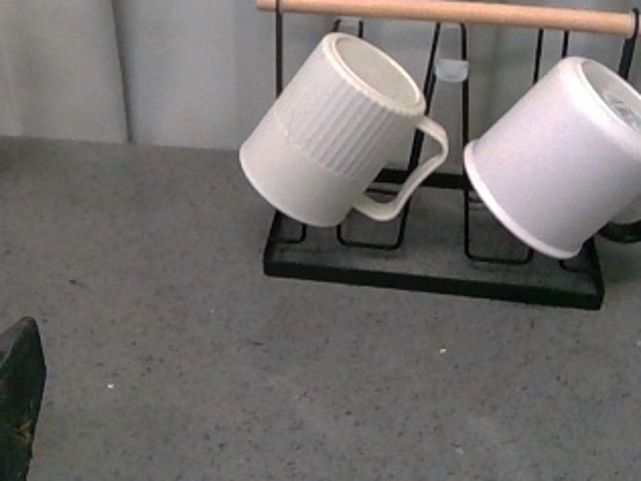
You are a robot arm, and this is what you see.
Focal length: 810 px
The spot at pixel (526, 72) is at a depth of 57.0cm.
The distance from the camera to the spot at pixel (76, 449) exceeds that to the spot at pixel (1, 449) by 35.0cm.
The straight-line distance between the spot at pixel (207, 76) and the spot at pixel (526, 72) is 25.4cm.
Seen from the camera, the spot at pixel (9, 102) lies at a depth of 68.0cm.
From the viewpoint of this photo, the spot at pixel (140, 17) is 63.6cm away.
